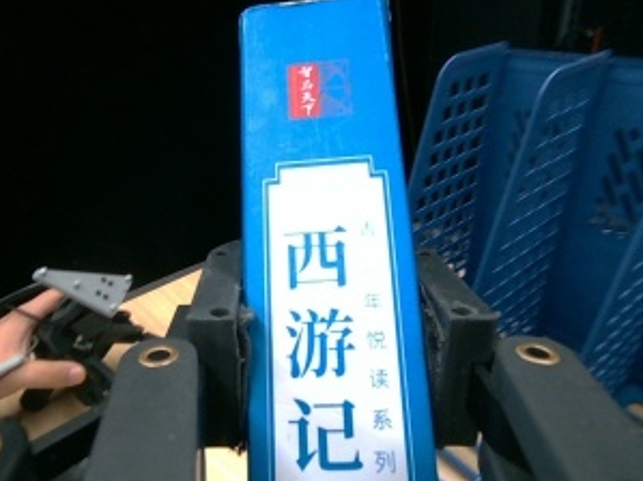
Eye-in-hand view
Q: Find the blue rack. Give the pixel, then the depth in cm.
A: (601, 224), 40.0 centimeters
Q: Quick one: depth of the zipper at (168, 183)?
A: not in the image
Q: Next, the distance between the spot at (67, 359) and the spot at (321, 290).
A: 38.9 centimeters
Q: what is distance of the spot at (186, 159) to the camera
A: 135.5 centimeters
